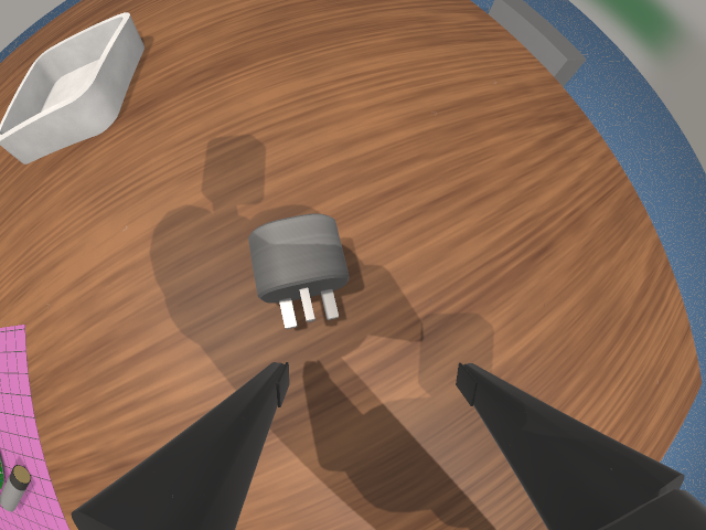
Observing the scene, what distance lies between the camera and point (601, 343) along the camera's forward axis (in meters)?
0.184

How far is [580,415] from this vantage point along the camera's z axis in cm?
16.8

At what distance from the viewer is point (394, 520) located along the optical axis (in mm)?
143

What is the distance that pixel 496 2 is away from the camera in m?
1.241

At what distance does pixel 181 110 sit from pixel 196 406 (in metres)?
0.212

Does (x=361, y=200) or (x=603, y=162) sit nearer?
(x=361, y=200)

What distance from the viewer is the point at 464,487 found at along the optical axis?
15.1 cm

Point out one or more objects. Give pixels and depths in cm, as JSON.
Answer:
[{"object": "plug", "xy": [298, 264], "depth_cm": 13.3}, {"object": "tray", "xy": [68, 81], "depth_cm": 19.8}]

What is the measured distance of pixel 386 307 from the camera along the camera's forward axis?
6.93 inches

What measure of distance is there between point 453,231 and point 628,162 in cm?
220.1

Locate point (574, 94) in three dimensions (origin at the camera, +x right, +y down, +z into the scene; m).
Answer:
(1.464, -1.128, 1.474)

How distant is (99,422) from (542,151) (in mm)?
394

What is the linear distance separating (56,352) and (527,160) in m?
0.389

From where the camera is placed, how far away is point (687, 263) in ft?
4.193

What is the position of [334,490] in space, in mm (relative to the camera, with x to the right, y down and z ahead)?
(-10, 129, 146)

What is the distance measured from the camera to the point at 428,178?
0.657 ft

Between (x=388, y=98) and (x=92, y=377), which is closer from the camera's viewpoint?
(x=92, y=377)
